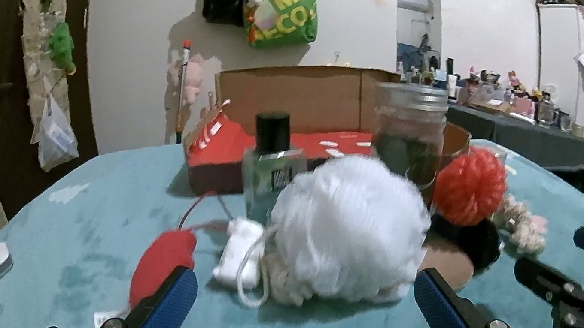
To grab the black cap at (271, 124) from the side while staying clear of the red fuzzy plush at (472, 184), approach from its right or left side, camera's view?

Left.

To reach the red fuzzy plush at (472, 184) from the image centre, should the gripper move away from or towards the image's left edge?

Away from.

At the same range, which of the red fuzzy plush at (472, 184) or the black cap at (271, 124) would return fewer points to a depth camera?

The black cap.

Would the gripper need to open less wide for the red fuzzy plush at (472, 184) than for the black cap at (271, 124)?

No.

